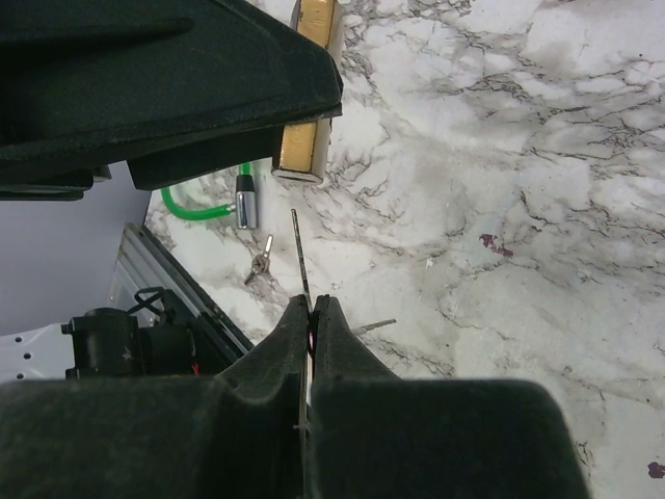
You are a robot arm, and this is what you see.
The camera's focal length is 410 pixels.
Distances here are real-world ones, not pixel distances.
| spatial distance the point at x=608, y=473 to the point at x=118, y=225 | 719 millimeters |
| estimated depth of the point at x=110, y=368 | 408 millimeters |
| the point at x=152, y=308 z distance from camera | 559 millimeters |
| the point at x=296, y=371 vs the point at x=608, y=473 closest | the point at x=296, y=371 |
| the point at x=97, y=154 distance from viewpoint | 87 millimeters |
| the point at x=118, y=225 depth | 689 millimeters |
| depth to the point at x=194, y=294 | 529 millimeters |
